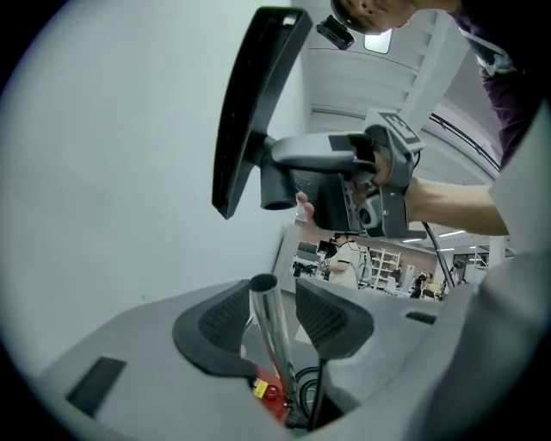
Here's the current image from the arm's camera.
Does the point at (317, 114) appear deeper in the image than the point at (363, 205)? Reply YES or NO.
YES
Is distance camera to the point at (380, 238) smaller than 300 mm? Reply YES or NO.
YES
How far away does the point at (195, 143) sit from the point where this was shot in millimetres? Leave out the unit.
228
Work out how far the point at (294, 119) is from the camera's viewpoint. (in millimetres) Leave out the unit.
809
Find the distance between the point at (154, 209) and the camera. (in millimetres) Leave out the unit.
186
